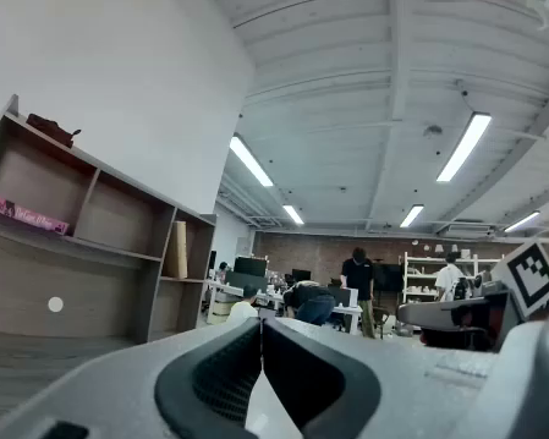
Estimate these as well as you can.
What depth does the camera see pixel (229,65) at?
Roughly 44.7 inches from the viewpoint.
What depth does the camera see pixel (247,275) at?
Roughly 116.5 inches from the viewpoint.
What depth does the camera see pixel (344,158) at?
Roughly 109.7 inches from the viewpoint.
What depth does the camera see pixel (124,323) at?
Roughly 20.9 inches from the viewpoint.
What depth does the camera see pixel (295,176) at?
Roughly 138.0 inches from the viewpoint.
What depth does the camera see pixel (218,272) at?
Roughly 132.4 inches from the viewpoint.
